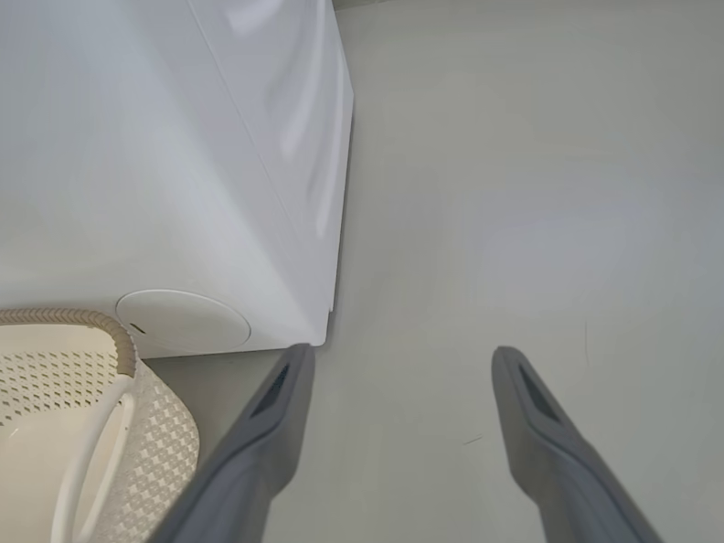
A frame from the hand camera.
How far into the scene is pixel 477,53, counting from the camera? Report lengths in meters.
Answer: 0.678 meters
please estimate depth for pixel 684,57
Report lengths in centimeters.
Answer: 57.1 centimeters
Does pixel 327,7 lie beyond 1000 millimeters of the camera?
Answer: No
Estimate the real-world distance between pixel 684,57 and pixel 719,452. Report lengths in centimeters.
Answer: 52.9 centimeters
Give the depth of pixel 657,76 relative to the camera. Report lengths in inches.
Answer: 22.0 inches
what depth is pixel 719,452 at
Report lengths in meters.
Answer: 0.306 meters
